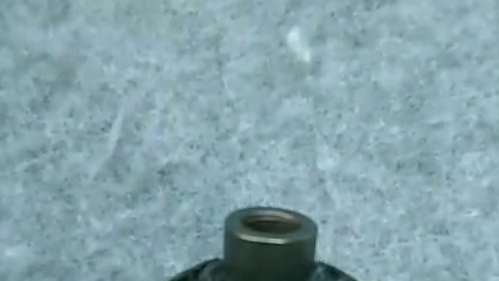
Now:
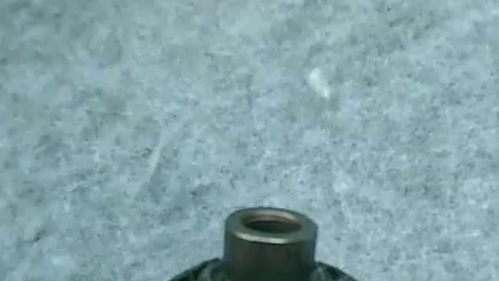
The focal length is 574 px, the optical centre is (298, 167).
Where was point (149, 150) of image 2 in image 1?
[108, 123]
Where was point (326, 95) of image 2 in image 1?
[306, 58]
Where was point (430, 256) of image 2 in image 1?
[425, 238]
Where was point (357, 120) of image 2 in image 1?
[343, 87]
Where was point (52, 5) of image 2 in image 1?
out of view
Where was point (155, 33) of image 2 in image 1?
out of view
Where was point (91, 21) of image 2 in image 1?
out of view
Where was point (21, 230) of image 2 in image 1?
out of view
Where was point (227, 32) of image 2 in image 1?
out of view
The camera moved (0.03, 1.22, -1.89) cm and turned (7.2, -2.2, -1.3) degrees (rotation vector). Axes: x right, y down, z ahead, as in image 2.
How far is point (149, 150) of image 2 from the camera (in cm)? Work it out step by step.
In image 1: (108, 123)
Lens distortion: small
Corrected for the turn = (108, 123) rotated by (-7.2, 2.2, 1.3) degrees = (133, 191)
Shift in y = 191 − 150 = 41 px
Pixels from centre = 191 − 167 = 24 px
Depth = (focal length × move down − pixels from centre × move ahead) / shift = (574 × 1.22 − 24 × (-1.89)) / 41 = (700.28 − (-45.36)) / 41 = 745.64 / 41 = 18.2 cm
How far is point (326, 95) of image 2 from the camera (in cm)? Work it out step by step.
In image 1: (306, 58)
Lens distortion: small
Corrected for the turn = (306, 58) rotated by (-7.2, 2.2, 1.3) degrees = (329, 132)
Shift in y = 132 − 95 = 37 px
Pixels from centre = 132 − 167 = -35 px
Depth = (focal length × move down − pixels from centre × move ahead) / shift = (574 × 1.22 − (-35) × (-1.89)) / 37 = (700.28 − 66.15) / 37 = 634.13 / 37 = 17.1 cm
